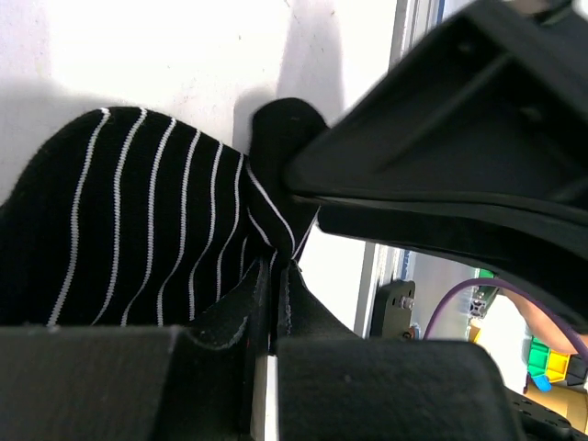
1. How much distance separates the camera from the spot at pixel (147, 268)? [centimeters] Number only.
10.7
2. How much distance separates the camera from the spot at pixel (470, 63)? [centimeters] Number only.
11.7
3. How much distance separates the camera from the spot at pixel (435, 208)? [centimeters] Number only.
11.2
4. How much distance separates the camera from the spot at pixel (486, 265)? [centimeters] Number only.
14.6
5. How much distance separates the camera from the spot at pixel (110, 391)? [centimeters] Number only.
3.0
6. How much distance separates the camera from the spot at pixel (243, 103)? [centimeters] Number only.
14.0
